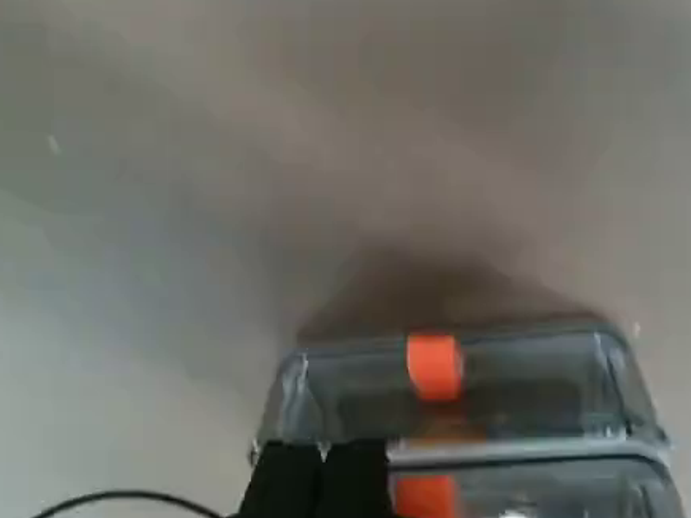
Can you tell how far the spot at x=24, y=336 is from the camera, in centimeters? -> Roughly 25.2 centimeters.
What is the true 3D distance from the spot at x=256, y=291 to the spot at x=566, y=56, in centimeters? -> I'd say 12.7 centimeters.
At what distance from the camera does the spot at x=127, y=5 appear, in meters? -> It's 0.166 meters away.
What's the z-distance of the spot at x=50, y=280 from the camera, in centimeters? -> Around 23.2 centimeters.
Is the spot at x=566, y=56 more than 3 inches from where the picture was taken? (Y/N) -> Y.
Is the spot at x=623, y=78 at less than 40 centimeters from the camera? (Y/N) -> Y.
